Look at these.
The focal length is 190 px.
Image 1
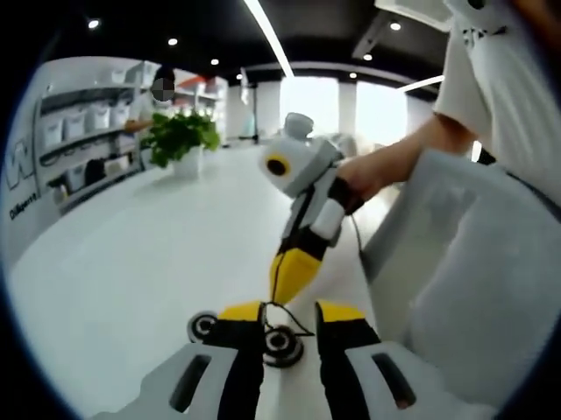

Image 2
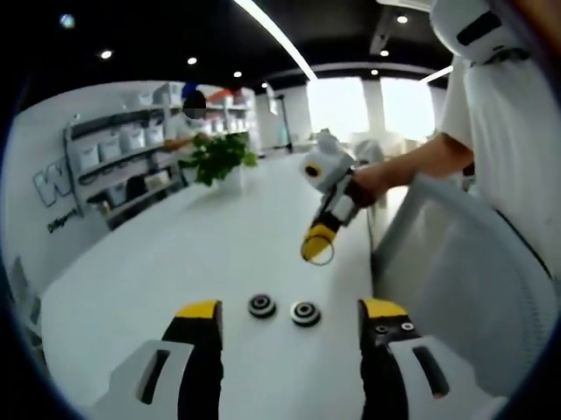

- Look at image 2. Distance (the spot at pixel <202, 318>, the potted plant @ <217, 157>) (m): 0.796
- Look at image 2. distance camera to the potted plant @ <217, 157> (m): 0.765
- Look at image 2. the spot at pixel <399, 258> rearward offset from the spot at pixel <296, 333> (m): 0.049
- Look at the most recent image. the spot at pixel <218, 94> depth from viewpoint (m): 3.334
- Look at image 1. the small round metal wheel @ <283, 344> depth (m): 0.130
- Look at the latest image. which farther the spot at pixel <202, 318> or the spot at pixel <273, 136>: spot at pixel <273, 136>
